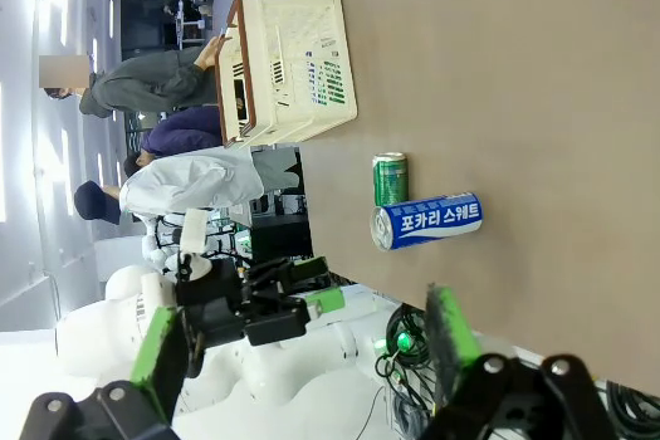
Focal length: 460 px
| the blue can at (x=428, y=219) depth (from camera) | 50.4 cm |
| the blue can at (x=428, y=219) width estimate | 4.8 cm |
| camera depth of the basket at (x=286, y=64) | 79.2 cm |
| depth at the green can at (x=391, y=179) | 66.9 cm |
